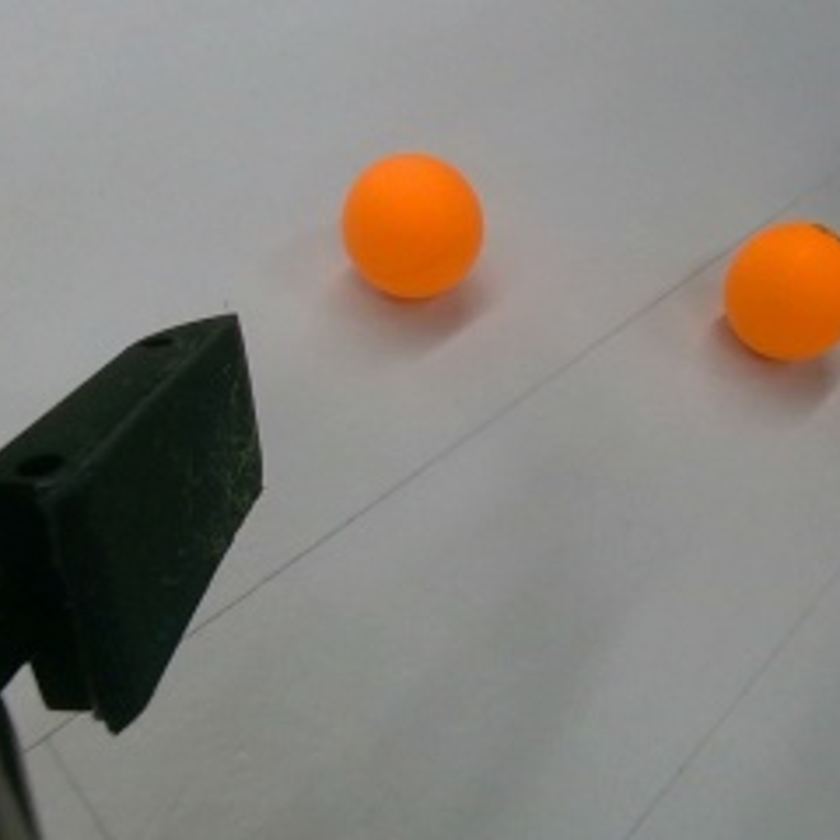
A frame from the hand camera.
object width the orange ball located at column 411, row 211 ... 0.037 m
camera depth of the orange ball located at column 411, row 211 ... 0.201 m
